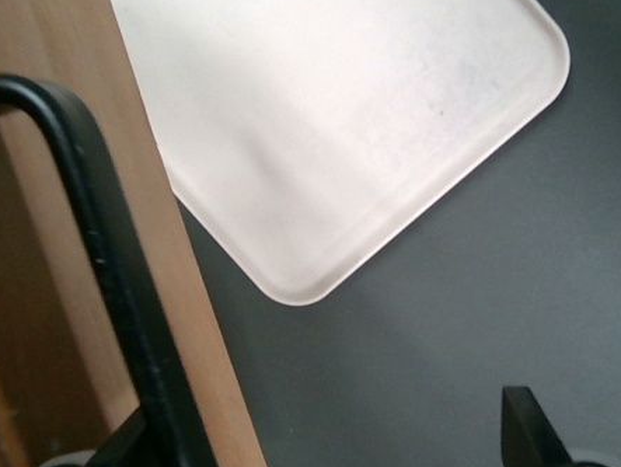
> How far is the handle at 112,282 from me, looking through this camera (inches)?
4.7 in or so.
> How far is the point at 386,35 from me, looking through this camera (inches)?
14.1 in or so.
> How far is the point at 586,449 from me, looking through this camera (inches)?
15.1 in or so.
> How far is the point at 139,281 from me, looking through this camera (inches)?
4.9 in or so.
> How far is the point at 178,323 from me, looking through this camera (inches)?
8.0 in or so.
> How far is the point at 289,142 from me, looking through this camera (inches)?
15.2 in or so.
